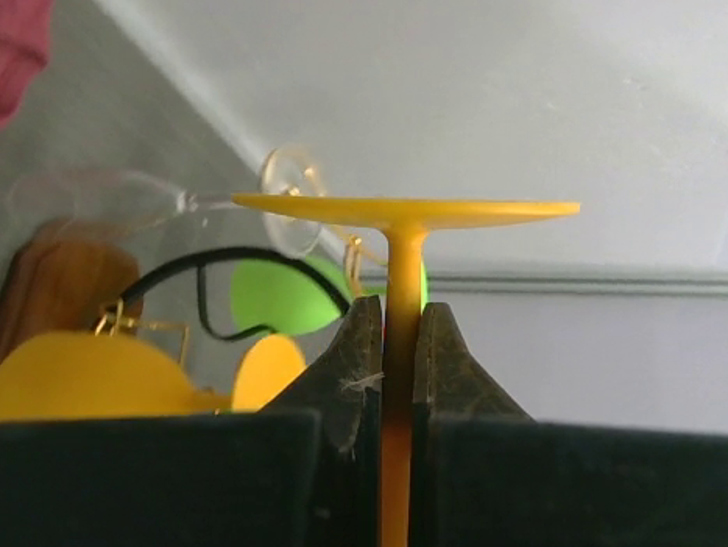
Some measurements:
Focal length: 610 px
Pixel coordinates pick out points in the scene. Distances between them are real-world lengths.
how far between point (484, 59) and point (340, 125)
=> around 20.1cm
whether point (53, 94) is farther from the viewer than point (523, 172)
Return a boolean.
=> false
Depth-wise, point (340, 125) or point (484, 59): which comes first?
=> point (484, 59)
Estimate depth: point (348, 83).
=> around 64.4cm
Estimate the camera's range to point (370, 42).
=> around 58.2cm
